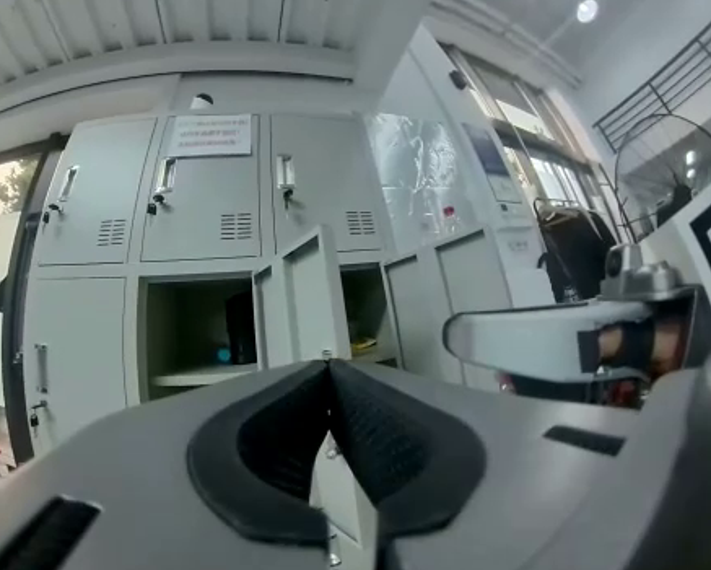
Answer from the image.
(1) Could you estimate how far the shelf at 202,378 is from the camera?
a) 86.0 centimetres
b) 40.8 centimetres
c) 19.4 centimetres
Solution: b
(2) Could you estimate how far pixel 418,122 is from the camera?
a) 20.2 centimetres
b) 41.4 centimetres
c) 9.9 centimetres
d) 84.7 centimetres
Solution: d
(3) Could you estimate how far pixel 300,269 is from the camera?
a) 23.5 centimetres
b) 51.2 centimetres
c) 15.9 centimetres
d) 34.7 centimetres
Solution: d
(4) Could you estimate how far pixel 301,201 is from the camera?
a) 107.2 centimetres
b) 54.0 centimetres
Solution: b
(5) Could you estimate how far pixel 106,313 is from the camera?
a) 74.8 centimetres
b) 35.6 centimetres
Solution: b
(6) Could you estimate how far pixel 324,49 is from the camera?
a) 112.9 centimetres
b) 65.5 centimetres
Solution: a
